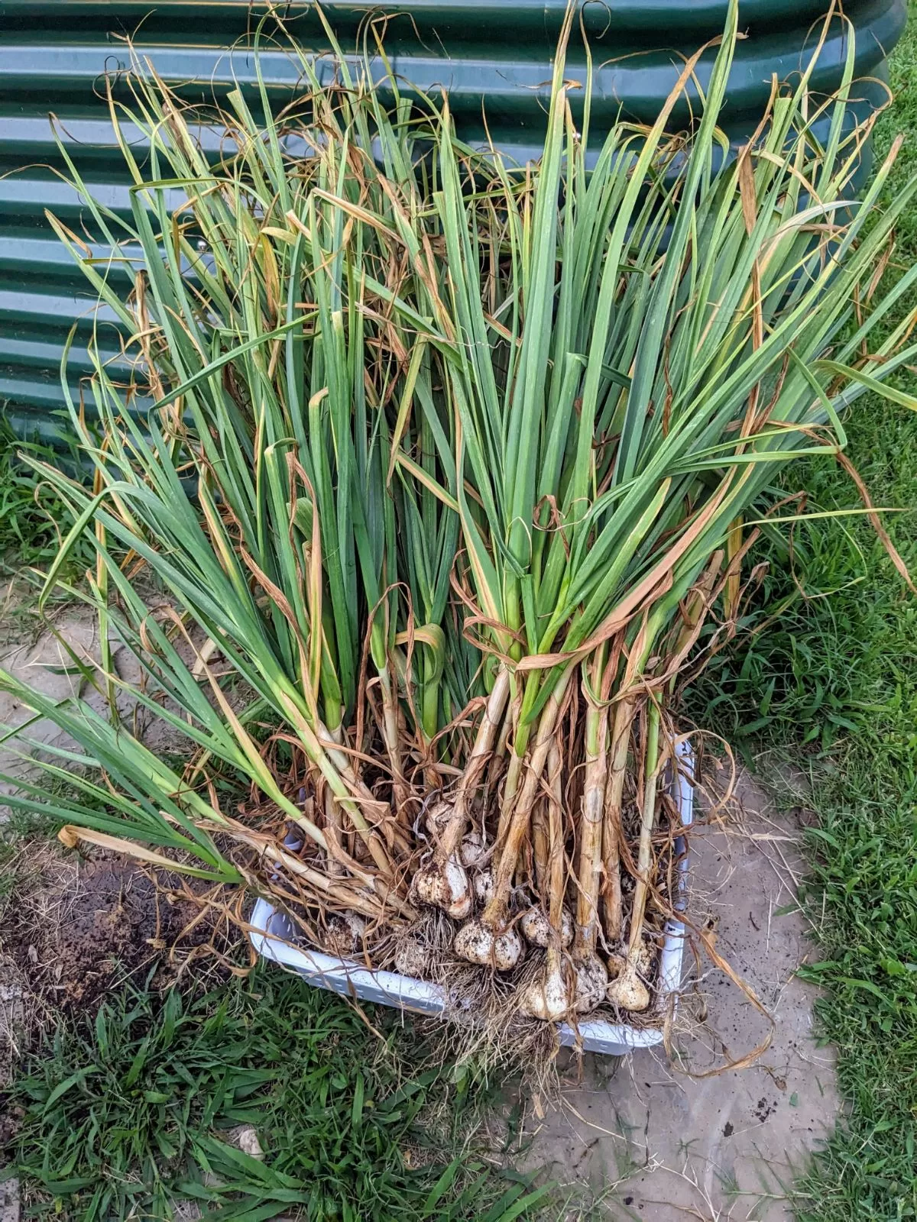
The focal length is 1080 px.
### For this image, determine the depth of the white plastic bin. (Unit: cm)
99.1cm

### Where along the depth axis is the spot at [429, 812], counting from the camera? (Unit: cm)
99.9cm

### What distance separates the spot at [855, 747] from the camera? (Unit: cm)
133.7cm

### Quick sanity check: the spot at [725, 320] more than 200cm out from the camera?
no

